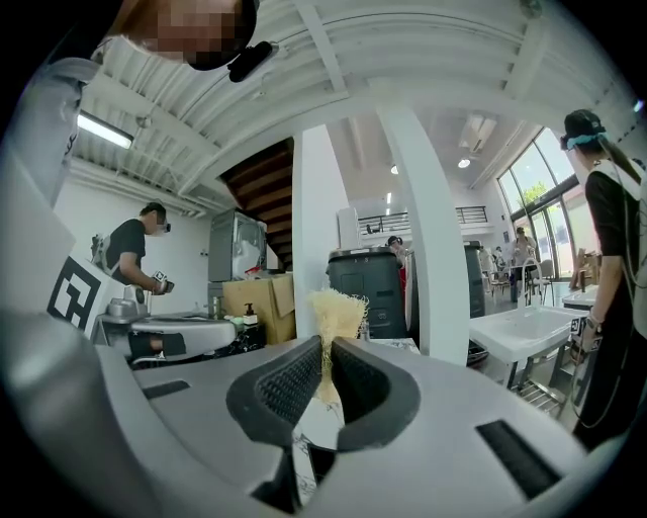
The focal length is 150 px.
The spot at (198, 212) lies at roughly 2.99 meters from the camera.
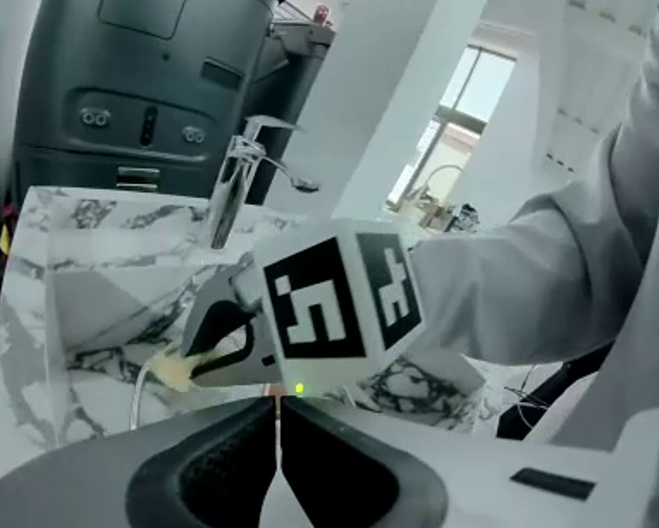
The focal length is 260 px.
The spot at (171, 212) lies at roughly 0.31 meters from the camera.
